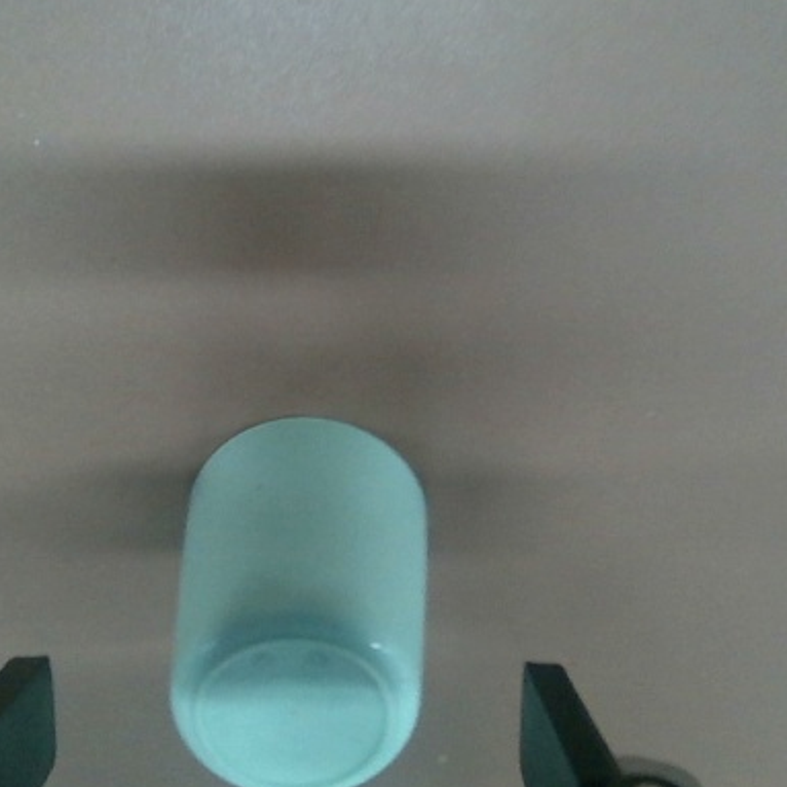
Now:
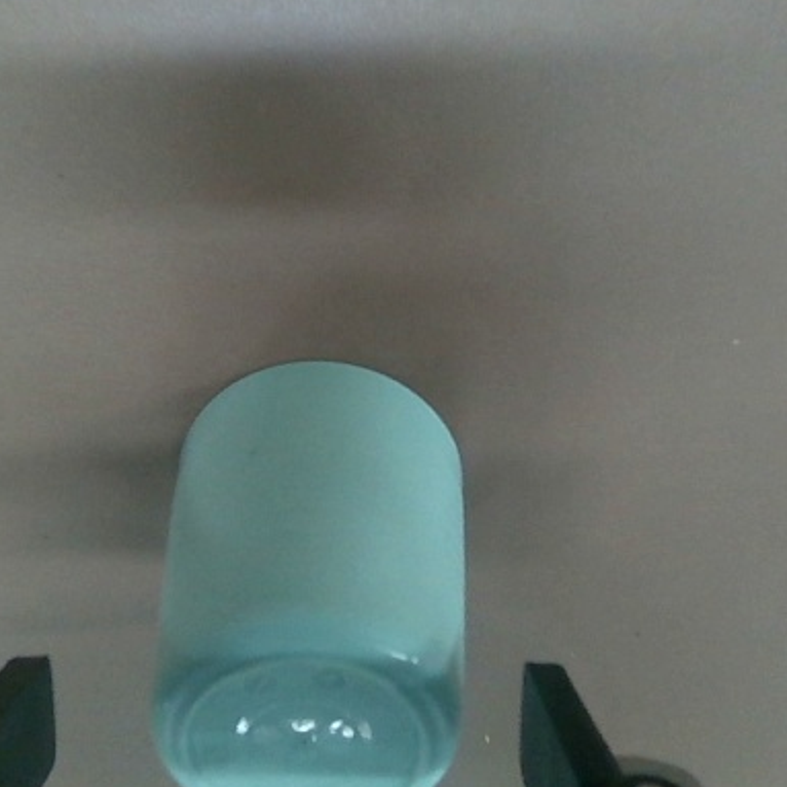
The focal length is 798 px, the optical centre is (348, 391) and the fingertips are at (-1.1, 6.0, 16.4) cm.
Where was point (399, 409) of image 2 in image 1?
[379, 457]
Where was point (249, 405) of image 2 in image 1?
[253, 452]
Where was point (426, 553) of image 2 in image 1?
[396, 569]
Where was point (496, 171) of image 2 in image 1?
[468, 260]
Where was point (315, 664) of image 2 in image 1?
[305, 646]
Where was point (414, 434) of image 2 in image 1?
[391, 476]
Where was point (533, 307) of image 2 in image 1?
[495, 372]
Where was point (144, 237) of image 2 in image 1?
[166, 310]
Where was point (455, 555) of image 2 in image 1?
[419, 574]
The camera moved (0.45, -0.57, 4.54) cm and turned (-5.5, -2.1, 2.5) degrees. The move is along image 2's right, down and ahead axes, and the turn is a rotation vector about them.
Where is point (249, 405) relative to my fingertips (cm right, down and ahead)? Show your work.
In image 1: (253, 452)
Lens distortion: small
With the camera's turn undone = (253, 452) rotated by (5.5, 2.1, -2.5) degrees = (284, 379)
Shift in x = 284 - 249 = 35 px
Pixels from centre = 284 - 348 = -64 px
Depth = (focal length · move right - pixels from centre · move ahead) / shift = (798 · 0.45 - (-64) · 4.54) / 35 = (359.1 - (-290.56)) / 35 = 649.66 / 35 = 18.6 cm
Right of the camera = (x - centre x) · depth / focal length = (249 - 348) · 18.6 / 798 = -2.3 cm
Down from the camera = (y - centre y) · depth / focal length = (405 - 391) · 18.6 / 798 = 0.3 cm
Offset = (right, down, depth) - fingertips = (-2.3, 0.3, 18.6) - (-1.1, 6.0, 16.4) = (-1.2, -5.7, 2.2) cm
Is that point where the fingertips would close? no
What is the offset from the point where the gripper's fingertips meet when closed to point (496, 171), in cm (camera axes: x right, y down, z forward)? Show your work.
In image 1: (468, 260)
Lens distortion: too large to triangulate
Depth ≈ 17.6 cm
Right of the camera = (x - centre x) · depth / focal length = (496 - 348) · 17.6 / 798 = 3.3 cm
Down from the camera = (y - centre y) · depth / focal length = (171 - 391) · 17.6 / 798 = -4.9 cm
Offset = (right, down, depth) - fingertips = (3.3, -4.9, 17.6) - (-1.1, 6.0, 16.4) = (4.4, -10.9, 1.2) cm
Is that point where the fingertips would close? no
